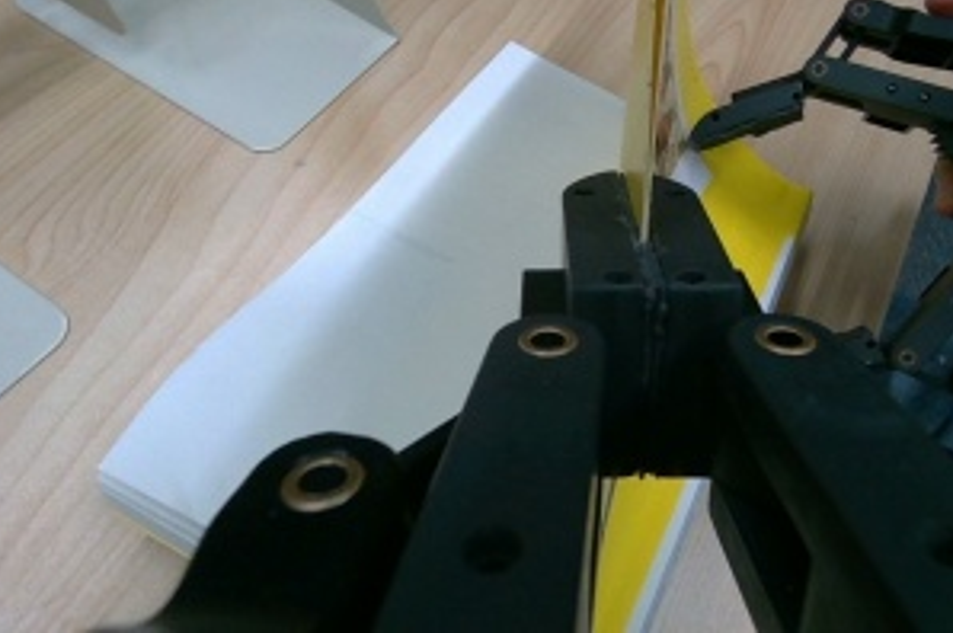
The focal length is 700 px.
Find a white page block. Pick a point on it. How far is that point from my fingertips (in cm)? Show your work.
Where the fingertips would meet: pixel (606, 219), depth ≈ 10.8 cm
White page block: pixel (407, 282), depth ≈ 25.6 cm
Ahead = object depth - fingertip depth = 25.6 - 10.8 = 14.8 cm
Right of the fingertips ≈ -6.7 cm
Down from the fingertips ≈ 1.7 cm
Distance = √(ahead² + right² + down²) = √(14.8² + (-6.7)² + 1.7²) = 16.3 cm
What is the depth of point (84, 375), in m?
0.219
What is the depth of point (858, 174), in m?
0.327
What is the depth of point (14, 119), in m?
0.259
